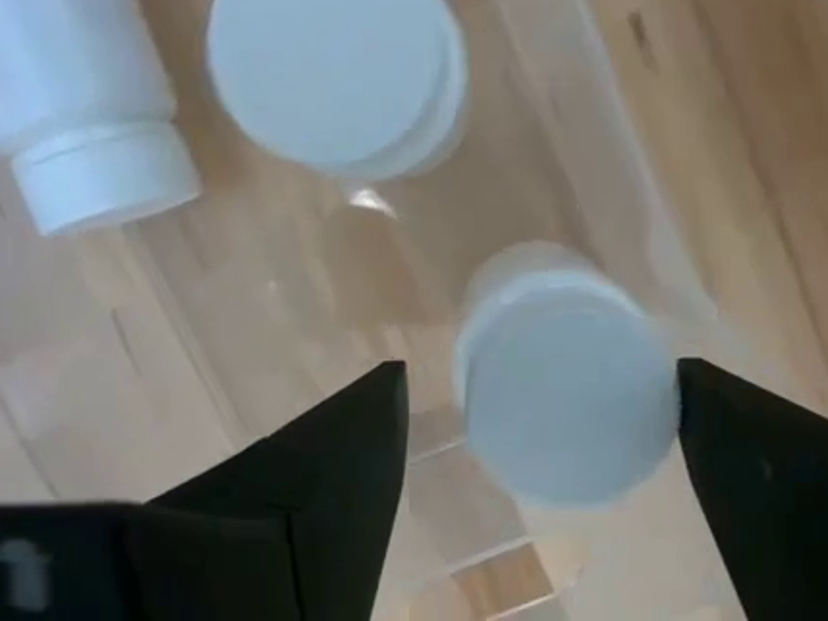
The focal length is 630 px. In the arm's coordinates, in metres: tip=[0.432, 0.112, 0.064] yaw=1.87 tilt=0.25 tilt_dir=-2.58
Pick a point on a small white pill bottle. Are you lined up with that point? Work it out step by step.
Small white pill bottle: at (566, 390)
Going straight down, the gripper lands at: (548, 389)
Gap right in the image ≈ 0.003 m
Gap up in the image ≈ 0.002 m
Image right, in the arm's axes = (cos(yaw), sin(yaw)) = (cos(1.87), sin(1.87)) = (-0.295, 0.956)
Image up, in the arm's axes = (-sin(yaw), cos(yaw)) = (-0.956, -0.295)
Move = gap right × image right + gap up × image up = 0.003 × (-0.295, 0.956) + 0.002 × (-0.956, -0.295) = (-0.003, 0.002) m
Target = tip + move = (0.432, 0.112) + (-0.003, 0.002) = (0.429, 0.114) m
Distance to move = √((-0.003)² + 0.002²) = 0.004 m
Lined up (within 0.02 m)? 0.004 < 0.02, so yes
